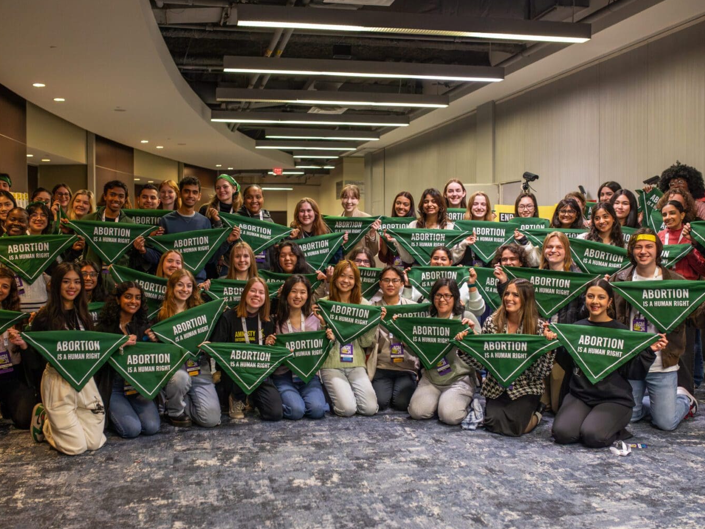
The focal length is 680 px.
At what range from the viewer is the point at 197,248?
5858 mm

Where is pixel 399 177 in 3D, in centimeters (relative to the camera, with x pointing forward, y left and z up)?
(1889, -130, 241)

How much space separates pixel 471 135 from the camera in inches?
553

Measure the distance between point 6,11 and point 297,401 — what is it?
457cm

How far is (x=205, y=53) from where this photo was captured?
1120cm

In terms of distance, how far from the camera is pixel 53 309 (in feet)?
15.5

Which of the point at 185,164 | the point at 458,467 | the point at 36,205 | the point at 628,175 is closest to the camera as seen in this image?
the point at 458,467

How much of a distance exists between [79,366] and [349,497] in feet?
6.92

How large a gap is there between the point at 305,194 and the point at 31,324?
2825 centimetres

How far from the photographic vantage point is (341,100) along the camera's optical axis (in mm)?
11536

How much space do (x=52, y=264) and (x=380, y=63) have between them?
605 centimetres

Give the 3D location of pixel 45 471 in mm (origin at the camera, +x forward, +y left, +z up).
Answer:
(4022, 1806, -1220)

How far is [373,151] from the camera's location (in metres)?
21.1

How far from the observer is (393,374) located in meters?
5.74

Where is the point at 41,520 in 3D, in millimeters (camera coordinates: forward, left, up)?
(3281, 1496, -1228)

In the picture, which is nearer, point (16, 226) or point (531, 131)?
point (16, 226)

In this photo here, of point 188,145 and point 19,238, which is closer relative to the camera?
point 19,238

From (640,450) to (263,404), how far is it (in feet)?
8.74

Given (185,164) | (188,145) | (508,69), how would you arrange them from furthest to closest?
(185,164) → (188,145) → (508,69)

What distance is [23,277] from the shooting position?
213 inches

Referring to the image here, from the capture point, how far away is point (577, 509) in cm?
339

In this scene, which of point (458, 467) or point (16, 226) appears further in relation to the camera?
point (16, 226)

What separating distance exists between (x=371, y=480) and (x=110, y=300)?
2392 millimetres
